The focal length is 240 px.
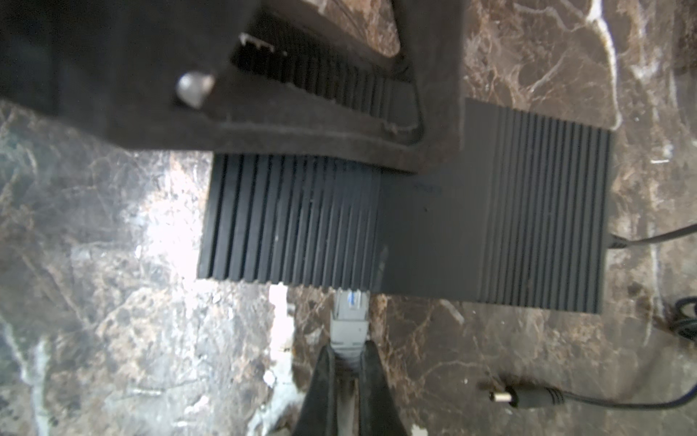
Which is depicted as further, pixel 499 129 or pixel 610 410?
pixel 610 410

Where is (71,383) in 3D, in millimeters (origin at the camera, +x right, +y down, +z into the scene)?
(-97, 55, 85)

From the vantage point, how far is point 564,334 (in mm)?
119

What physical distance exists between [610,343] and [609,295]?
0.023 meters

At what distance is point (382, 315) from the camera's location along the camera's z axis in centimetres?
10.4

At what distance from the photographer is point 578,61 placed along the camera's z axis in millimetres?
127

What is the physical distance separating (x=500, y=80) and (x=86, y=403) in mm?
209

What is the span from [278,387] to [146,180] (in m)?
0.090

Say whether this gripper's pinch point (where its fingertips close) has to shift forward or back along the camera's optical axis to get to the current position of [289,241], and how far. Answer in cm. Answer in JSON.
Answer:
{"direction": "back", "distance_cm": 2.0}

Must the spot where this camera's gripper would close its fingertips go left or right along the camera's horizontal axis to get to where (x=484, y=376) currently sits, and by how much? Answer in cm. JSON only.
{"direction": "right", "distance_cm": 6.3}

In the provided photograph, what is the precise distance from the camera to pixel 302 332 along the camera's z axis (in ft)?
0.322

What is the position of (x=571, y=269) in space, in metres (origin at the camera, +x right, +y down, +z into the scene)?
(0.080, 0.018, 0.087)

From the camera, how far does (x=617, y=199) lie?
0.418 feet

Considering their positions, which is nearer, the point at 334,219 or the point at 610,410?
the point at 334,219

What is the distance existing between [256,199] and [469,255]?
0.232ft

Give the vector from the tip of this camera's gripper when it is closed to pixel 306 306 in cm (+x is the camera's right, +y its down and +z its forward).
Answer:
(-1.6, -1.6, 0.4)

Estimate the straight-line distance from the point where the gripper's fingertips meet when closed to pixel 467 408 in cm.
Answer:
6.3

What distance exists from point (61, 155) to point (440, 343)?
162 mm

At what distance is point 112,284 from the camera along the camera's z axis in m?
0.088

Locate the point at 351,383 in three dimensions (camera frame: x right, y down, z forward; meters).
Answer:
(0.001, 0.058, 0.091)

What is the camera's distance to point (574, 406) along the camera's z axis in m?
0.118

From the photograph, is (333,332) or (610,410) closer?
(333,332)

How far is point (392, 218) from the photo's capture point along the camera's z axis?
0.079 meters

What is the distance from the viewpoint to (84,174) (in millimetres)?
88

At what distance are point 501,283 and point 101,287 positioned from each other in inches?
5.58
